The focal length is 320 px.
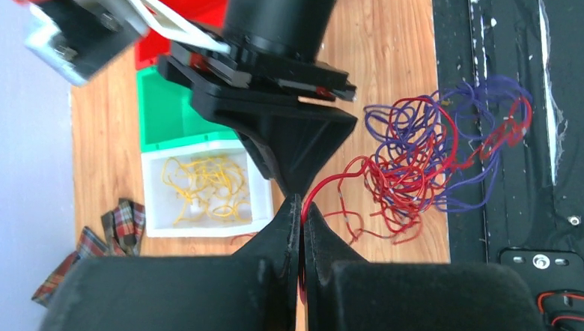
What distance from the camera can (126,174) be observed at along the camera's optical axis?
1.985 ft

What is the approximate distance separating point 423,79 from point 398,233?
183 millimetres

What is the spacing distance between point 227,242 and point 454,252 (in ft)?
1.04

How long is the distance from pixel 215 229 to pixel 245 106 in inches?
11.41

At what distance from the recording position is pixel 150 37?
49.4 centimetres

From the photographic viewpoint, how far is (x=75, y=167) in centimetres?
67.6

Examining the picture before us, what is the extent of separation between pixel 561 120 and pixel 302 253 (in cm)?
35.1

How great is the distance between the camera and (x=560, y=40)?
1.013 ft

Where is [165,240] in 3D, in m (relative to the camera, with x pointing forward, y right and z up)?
(0.558, -0.215, -0.127)

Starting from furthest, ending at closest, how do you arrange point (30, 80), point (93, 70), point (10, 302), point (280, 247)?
point (30, 80)
point (10, 302)
point (93, 70)
point (280, 247)

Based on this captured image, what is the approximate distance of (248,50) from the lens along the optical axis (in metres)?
0.14

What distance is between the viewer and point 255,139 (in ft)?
0.56

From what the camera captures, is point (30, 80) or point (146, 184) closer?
point (146, 184)

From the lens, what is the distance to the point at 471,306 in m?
0.03

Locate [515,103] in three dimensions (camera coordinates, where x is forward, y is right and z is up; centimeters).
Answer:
(32.9, 23.5, 6.5)

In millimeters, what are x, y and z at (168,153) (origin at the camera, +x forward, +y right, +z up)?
(446, -168, 16)

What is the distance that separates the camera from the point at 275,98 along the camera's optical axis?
15.9 cm

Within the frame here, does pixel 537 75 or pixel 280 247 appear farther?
pixel 537 75

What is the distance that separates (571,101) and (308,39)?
30.0cm

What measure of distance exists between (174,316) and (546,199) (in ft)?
1.28

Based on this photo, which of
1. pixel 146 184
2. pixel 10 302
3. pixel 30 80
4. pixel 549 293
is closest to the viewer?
pixel 549 293

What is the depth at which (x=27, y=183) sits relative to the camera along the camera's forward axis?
0.61 meters

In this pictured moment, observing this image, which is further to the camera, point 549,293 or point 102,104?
point 102,104
